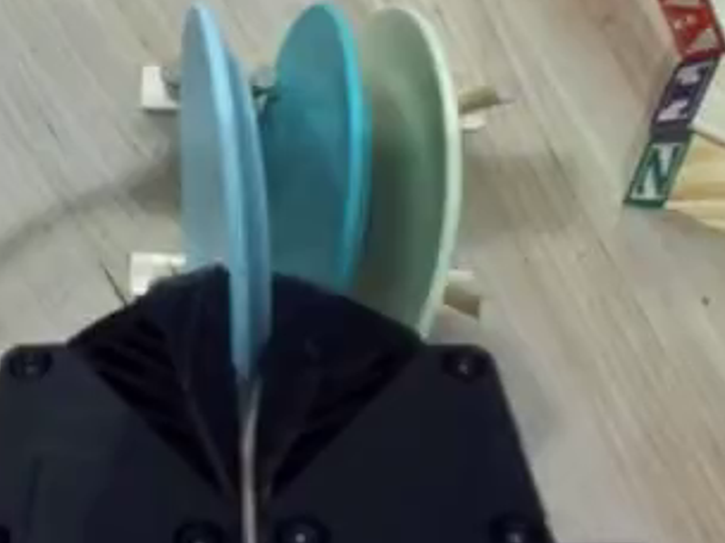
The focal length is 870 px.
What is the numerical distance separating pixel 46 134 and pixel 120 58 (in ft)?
0.130

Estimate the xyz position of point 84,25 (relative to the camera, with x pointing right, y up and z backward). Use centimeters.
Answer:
(-10.2, 9.2, -30.9)

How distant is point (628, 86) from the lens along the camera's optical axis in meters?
0.355

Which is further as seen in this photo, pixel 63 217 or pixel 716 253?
pixel 716 253

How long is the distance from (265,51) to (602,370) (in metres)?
0.183

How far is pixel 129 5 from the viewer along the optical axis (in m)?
0.312

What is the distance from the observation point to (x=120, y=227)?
319 millimetres

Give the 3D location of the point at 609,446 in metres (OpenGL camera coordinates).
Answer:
(0.097, -0.070, -0.368)

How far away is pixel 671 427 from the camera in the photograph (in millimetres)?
373

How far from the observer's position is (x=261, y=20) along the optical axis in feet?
1.057

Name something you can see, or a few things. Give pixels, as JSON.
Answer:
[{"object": "pale sky blue plate", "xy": [220, 153]}, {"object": "teal plate", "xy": [320, 139]}, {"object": "cream-yellow plate", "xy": [413, 165]}]

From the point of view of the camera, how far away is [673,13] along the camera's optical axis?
1.143 ft

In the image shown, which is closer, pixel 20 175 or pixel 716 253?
pixel 20 175

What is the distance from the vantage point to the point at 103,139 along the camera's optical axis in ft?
1.032

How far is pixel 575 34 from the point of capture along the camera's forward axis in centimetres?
34.8

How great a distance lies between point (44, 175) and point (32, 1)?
0.064 m

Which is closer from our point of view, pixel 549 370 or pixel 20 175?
pixel 20 175

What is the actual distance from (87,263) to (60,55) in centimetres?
7.8
